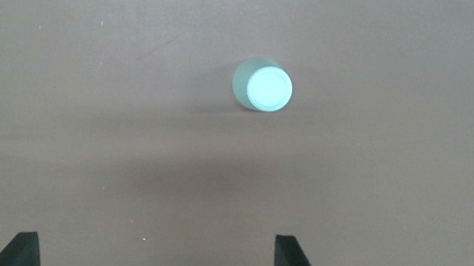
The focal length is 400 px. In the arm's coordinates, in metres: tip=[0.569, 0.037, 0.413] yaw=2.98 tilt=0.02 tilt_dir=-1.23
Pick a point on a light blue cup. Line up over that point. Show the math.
Light blue cup: at (261, 85)
Going straight down, the gripper lands at: (179, 112)
Offset right in the picture ≈ 0.101 m
Offset up in the picture ≈ 0.044 m
Picture right, in the arm's axes = (cos(yaw), sin(yaw)) = (cos(2.98), sin(2.98)) = (-0.987, 0.161)
Picture up, in the arm's axes = (-sin(yaw), cos(yaw)) = (-0.161, -0.987)
Move = offset right · picture right + offset up · picture up = 0.101 · (-0.987, 0.161) + 0.044 · (-0.161, -0.987) = (-0.107, -0.027) m
Goal = tip + move = (0.569, 0.037) + (-0.107, -0.027) = (0.462, 0.010) m
Length of the move = √((-0.107)² + (-0.027)²) = 0.110 m
Lined up to begin with (within 0.02 m)? 0.110 ≥ 0.02, so no
